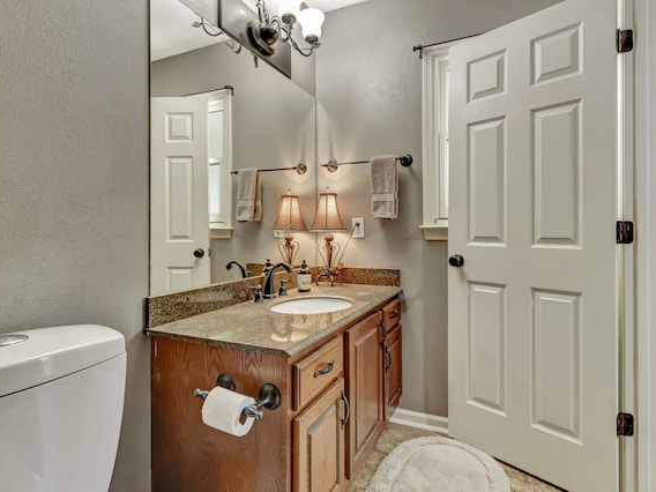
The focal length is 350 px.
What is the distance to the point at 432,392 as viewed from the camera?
2048mm

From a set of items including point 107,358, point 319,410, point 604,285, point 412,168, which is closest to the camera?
point 107,358

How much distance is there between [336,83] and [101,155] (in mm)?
1632

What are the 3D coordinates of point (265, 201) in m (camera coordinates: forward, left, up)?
(1.95, 0.35, 0.25)

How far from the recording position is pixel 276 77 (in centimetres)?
197

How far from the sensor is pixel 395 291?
198 centimetres

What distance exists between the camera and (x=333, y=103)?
7.51 feet

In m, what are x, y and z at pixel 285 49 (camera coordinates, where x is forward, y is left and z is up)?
(2.05, 0.25, 1.16)

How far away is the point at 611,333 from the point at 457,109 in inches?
49.5

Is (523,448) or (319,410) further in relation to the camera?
(523,448)

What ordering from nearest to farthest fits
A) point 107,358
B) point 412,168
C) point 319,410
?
point 107,358
point 319,410
point 412,168

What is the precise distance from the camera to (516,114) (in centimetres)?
161

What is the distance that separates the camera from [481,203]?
5.71ft

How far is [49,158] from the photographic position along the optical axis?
935 mm

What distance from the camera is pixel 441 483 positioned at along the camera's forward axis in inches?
60.7

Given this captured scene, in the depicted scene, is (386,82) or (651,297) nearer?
(651,297)

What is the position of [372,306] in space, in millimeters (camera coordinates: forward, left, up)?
(1590, -207, -279)

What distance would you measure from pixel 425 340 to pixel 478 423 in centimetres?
49

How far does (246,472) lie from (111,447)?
388 millimetres

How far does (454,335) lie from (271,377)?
121cm

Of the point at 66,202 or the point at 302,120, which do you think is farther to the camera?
the point at 302,120

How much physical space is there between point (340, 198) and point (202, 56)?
3.69ft

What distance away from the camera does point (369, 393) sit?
1.59m
